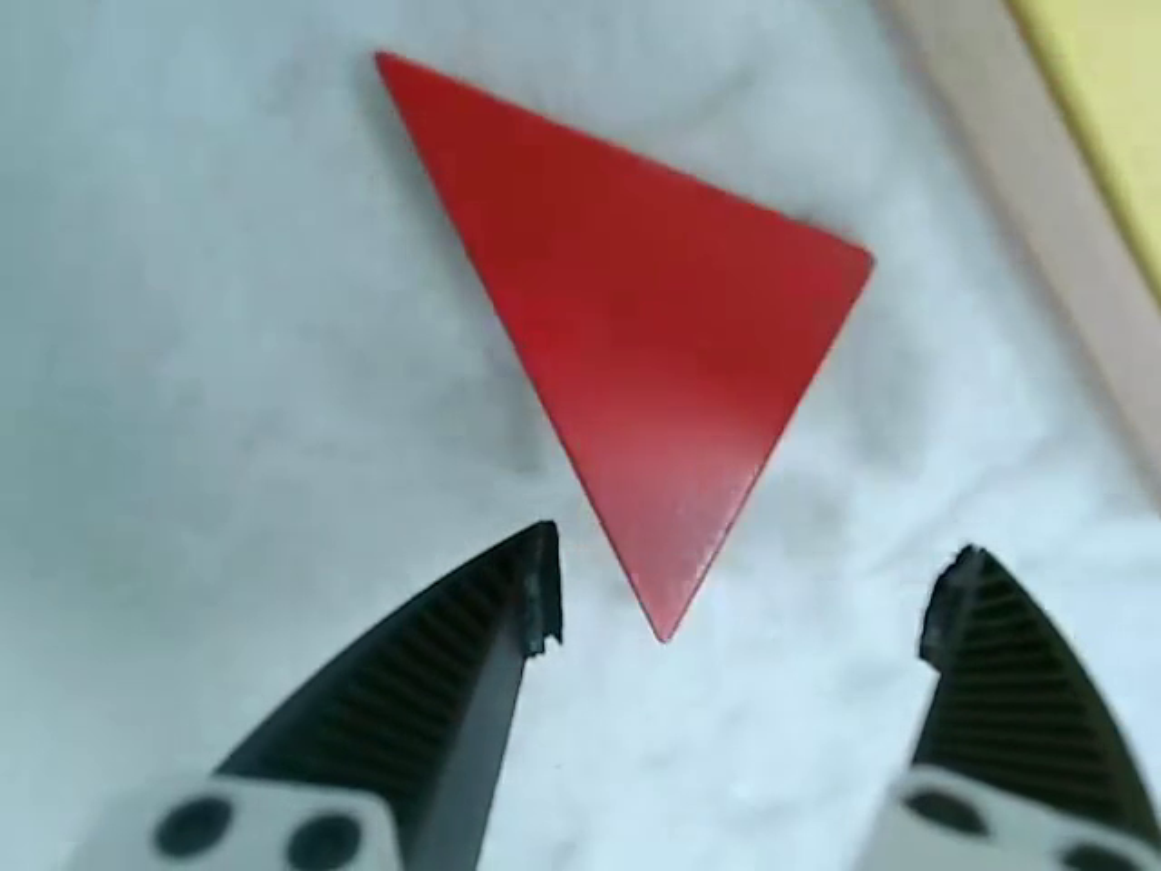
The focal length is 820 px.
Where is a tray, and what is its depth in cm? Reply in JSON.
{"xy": [1016, 164], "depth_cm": 10.9}
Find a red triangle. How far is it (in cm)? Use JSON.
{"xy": [635, 309], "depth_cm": 11.6}
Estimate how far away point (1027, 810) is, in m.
0.075
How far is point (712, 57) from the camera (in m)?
0.107
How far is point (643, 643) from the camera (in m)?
0.147
